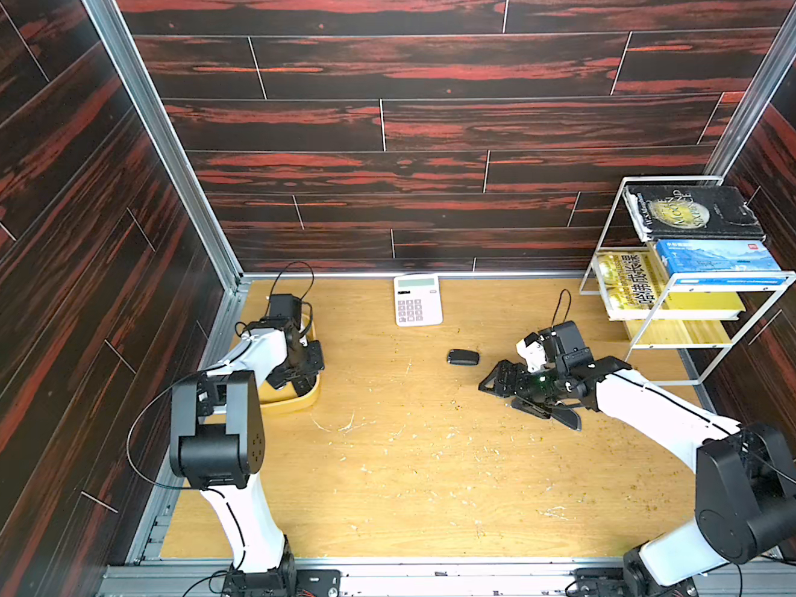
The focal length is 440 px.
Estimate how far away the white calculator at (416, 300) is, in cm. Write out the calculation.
Physical size ≈ 11.7 cm
Edges: (394, 300), (439, 300)
Size in pixels = 439 - 394 = 45 px
Depth = focal length × physical size / size in pixels = 440 × 11.7 / 45 = 114.4 cm
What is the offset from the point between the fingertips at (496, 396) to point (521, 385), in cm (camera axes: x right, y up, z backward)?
3.0, 3.6, 9.6
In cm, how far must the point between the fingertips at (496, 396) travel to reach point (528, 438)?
13.0
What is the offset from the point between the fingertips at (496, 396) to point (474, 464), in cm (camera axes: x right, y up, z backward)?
-4.2, -14.2, -1.0
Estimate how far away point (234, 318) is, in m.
1.159
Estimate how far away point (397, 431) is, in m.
0.945
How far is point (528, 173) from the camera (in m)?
1.006
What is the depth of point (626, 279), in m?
0.960
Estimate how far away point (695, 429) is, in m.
0.496
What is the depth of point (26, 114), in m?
0.619
